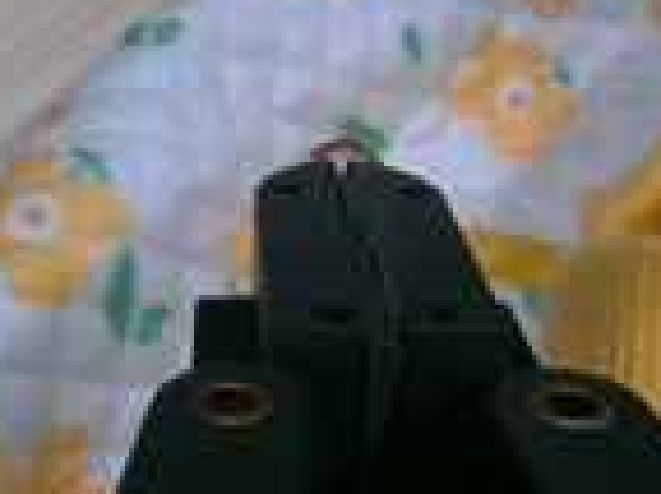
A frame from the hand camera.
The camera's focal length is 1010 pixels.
Operator: Is the spot at pixel (x=325, y=140) nearer to the camera than the spot at pixel (x=187, y=330), or the other way round?
Robot: The spot at pixel (x=187, y=330)
Operator: Estimate the distance between the camera and the spot at pixel (x=321, y=325). Roughly is fine.
Robot: 79 mm
Operator: The spot at pixel (x=464, y=371) and the spot at pixel (x=450, y=177): which is further from the camera?
Robot: The spot at pixel (x=450, y=177)
Operator: Of the two, the spot at pixel (x=593, y=80) and the spot at pixel (x=187, y=94), which one is farther back?
Robot: The spot at pixel (x=593, y=80)
Operator: how far apart the spot at pixel (x=325, y=140) and the spot at pixel (x=187, y=94)
Roughly is fine.
Robot: 31 mm
